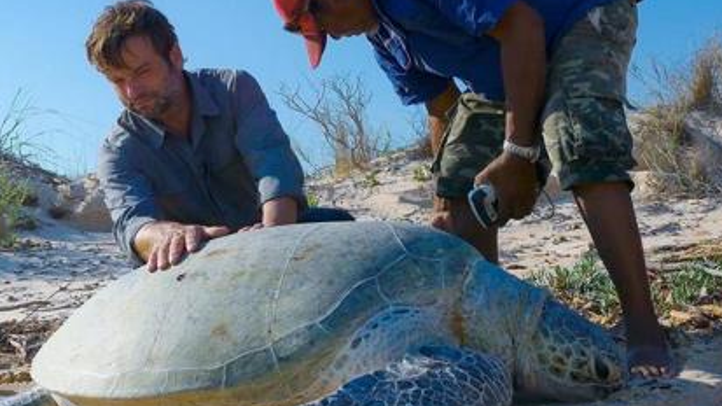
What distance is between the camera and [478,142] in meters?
3.31

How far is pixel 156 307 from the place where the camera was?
2.55 metres

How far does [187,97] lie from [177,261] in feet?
2.25

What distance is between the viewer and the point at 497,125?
129 inches

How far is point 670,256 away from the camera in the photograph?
5.02 metres

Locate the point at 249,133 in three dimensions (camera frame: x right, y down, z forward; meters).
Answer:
(-0.35, -0.22, 3.17)

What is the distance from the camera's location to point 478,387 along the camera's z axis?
84.4 inches

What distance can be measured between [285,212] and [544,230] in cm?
422

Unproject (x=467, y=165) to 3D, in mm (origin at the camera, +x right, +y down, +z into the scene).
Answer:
(345, -123, 3297)

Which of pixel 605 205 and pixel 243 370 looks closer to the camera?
pixel 243 370

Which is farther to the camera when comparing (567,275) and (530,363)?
(567,275)

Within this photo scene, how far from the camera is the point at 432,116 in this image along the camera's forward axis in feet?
12.2

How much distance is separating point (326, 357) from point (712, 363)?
1054 millimetres

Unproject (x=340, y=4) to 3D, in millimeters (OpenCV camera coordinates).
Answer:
(-62, -584, 2965)

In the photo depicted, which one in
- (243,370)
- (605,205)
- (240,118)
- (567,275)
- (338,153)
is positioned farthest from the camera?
(338,153)

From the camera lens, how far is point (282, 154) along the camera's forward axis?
314 centimetres

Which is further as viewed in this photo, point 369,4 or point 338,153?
point 338,153

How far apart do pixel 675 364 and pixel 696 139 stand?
22.0 ft

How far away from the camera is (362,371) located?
2317 millimetres

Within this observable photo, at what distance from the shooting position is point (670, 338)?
297 centimetres

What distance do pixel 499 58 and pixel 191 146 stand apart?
101 centimetres

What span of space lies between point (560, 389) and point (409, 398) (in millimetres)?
520

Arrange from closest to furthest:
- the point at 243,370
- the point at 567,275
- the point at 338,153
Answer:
the point at 243,370
the point at 567,275
the point at 338,153
